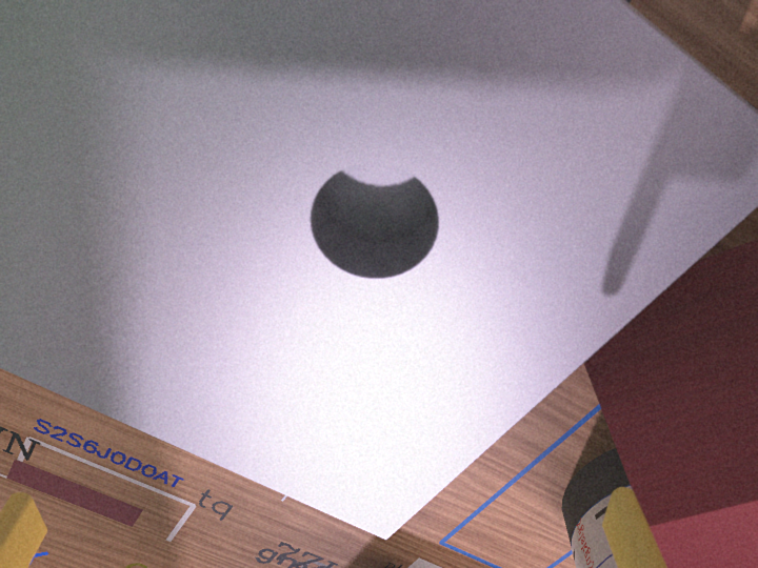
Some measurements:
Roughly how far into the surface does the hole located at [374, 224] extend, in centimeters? 1.5
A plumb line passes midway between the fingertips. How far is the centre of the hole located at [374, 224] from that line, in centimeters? 3.9
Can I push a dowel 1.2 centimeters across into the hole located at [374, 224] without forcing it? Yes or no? yes
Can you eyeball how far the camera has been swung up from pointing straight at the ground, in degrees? 32
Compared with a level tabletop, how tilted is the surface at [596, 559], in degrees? 90
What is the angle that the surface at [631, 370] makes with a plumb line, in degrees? 0
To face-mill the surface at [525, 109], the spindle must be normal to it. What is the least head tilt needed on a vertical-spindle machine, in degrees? 0
